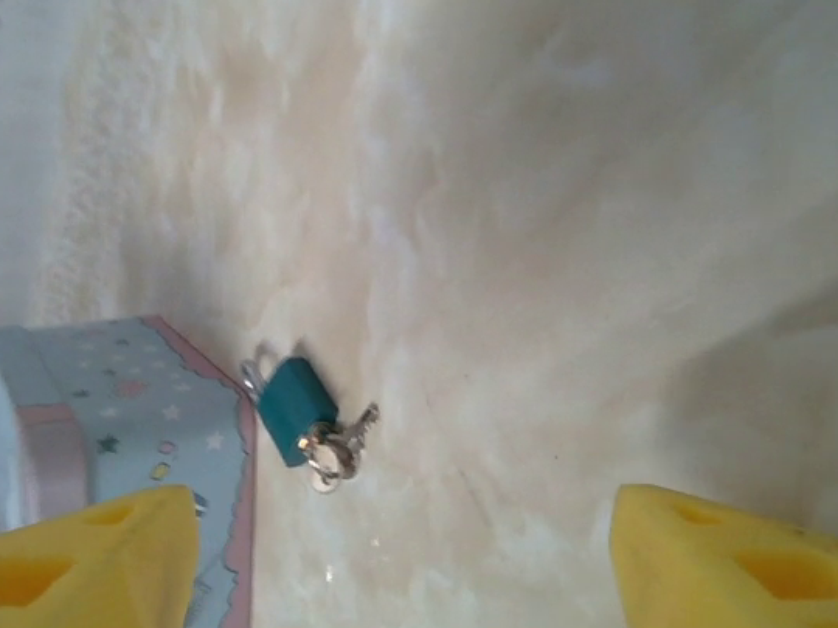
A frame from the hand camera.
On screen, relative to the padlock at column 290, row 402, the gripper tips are lower.
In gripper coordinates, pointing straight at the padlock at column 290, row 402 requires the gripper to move down.
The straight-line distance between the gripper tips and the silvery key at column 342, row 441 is 9 centimeters.
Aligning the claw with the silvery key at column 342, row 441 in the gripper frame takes 2 centimeters to the left and 5 centimeters down.
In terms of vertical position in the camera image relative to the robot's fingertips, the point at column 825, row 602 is further down.
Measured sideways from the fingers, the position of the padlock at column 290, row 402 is 3 centimeters to the left.
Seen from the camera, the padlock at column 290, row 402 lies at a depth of 19 centimeters.
